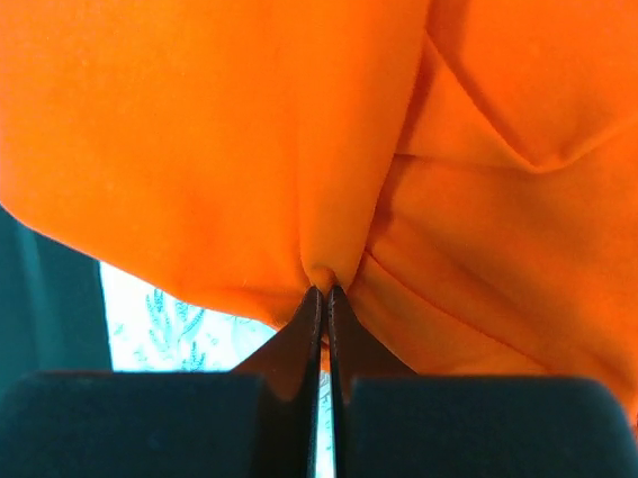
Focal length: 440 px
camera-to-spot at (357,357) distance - 87 millimetres
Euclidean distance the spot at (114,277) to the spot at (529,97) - 190 millimetres
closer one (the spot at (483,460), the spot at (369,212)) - The spot at (483,460)
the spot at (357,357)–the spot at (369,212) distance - 53 millimetres
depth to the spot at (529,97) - 109 millimetres
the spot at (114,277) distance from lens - 212 millimetres
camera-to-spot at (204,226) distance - 150 millimetres
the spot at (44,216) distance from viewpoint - 159 millimetres
